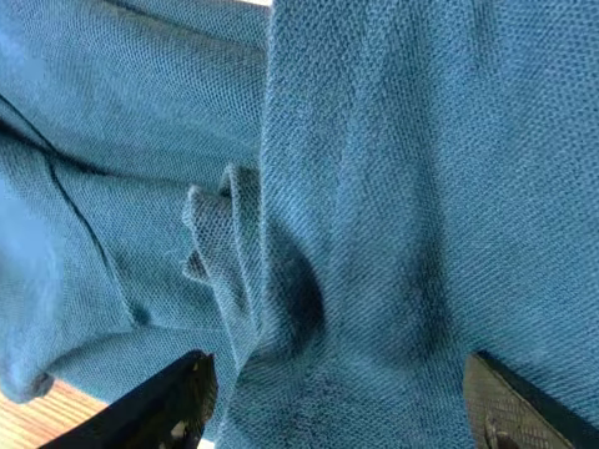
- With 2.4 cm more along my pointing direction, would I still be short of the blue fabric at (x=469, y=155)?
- no
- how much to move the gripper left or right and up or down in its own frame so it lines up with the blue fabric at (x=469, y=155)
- right 27 mm, up 49 mm
